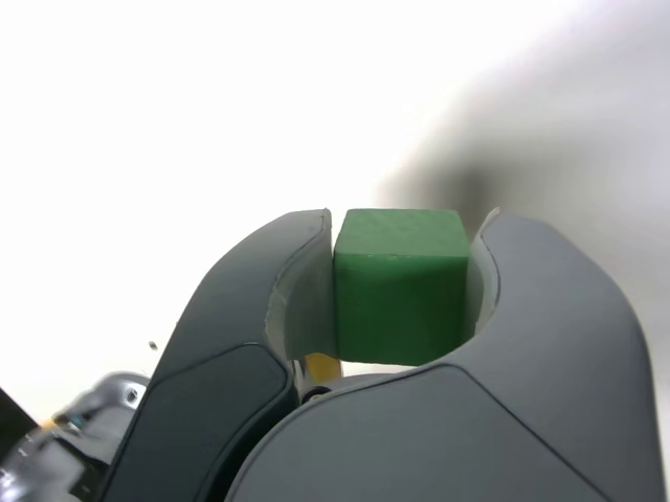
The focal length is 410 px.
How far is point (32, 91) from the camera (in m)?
0.294
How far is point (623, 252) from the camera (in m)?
0.267
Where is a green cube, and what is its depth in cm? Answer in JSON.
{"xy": [401, 258], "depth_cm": 11.1}
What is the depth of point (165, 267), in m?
0.345
